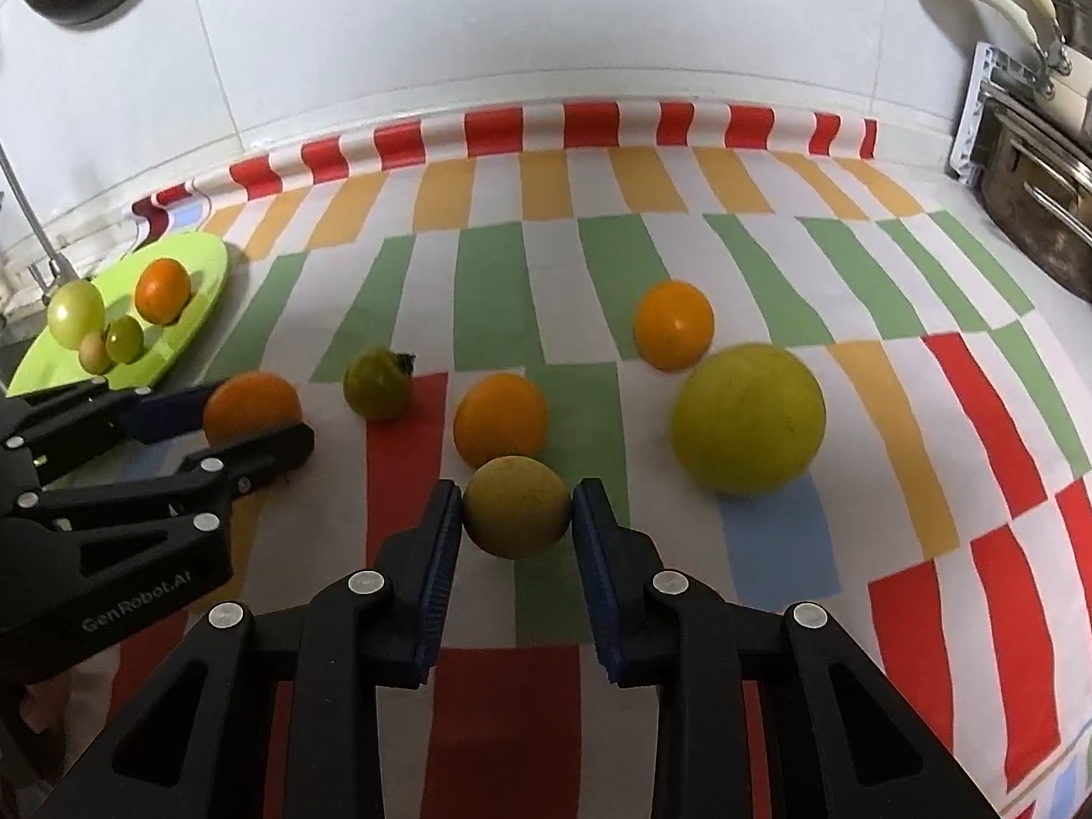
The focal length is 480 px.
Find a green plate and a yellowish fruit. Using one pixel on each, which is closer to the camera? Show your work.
Green plate: at (206, 259), depth ~ 26.9 cm
Yellowish fruit: at (515, 504), depth ~ 11.1 cm
Comparison: 11.1 < 26.9
Closer: yellowish fruit
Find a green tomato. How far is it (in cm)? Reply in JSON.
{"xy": [124, 340], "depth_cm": 21.2}
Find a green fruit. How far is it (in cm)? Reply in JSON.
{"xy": [751, 413], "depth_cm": 12.3}
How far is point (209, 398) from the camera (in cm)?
16.4
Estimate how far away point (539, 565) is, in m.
0.141
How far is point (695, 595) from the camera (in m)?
0.069
